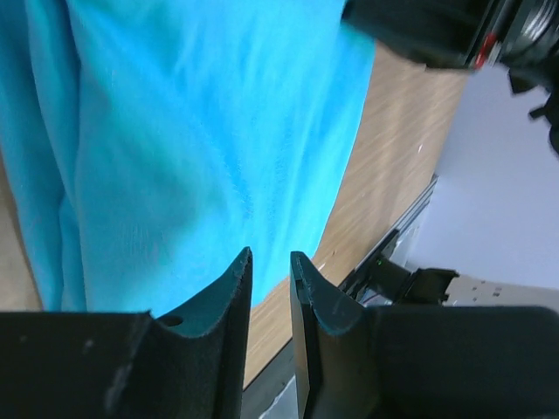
The image puts the spot at (477, 62) at a depth of 22 cm.
The camera depth at the spot at (247, 211) is 19 cm.
Seen from the camera, of the spot at (486, 89) and the spot at (336, 15) the further one is the spot at (486, 89).
The depth of the spot at (227, 198) is 16 cm.
With the spot at (207, 155) set to zero depth, the spot at (410, 57) sits at 11 cm.
